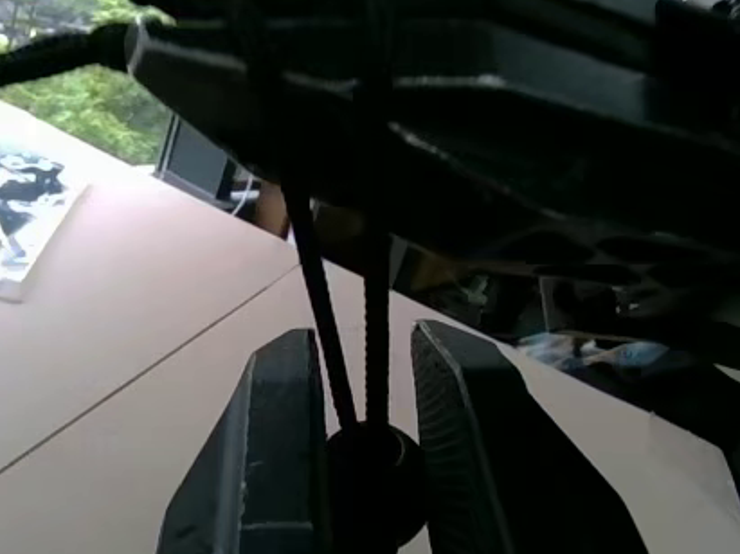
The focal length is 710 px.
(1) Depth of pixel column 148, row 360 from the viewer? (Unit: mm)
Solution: 414 millimetres
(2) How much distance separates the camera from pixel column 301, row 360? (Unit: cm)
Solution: 8.3 centimetres
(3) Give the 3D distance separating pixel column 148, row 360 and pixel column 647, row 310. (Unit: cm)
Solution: 34.3 centimetres
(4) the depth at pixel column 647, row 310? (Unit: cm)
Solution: 12.4 centimetres
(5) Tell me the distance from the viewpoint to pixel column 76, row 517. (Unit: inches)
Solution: 11.3 inches
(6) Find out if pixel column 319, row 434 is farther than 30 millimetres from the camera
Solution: yes
